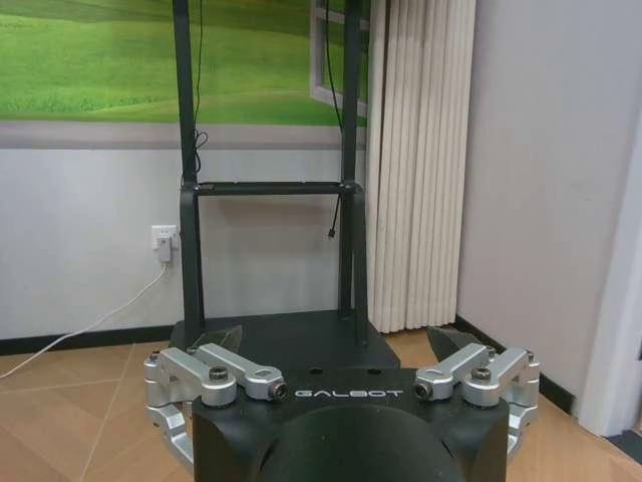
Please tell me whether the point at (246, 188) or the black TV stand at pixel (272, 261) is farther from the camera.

The black TV stand at pixel (272, 261).

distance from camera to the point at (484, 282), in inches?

Maybe 55 inches.

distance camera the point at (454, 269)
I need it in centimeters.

Approximately 151 centimeters.

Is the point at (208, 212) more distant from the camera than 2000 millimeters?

Nope.

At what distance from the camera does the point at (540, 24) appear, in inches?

43 inches from the camera.

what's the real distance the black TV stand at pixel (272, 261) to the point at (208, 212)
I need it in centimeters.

About 30 centimeters apart.

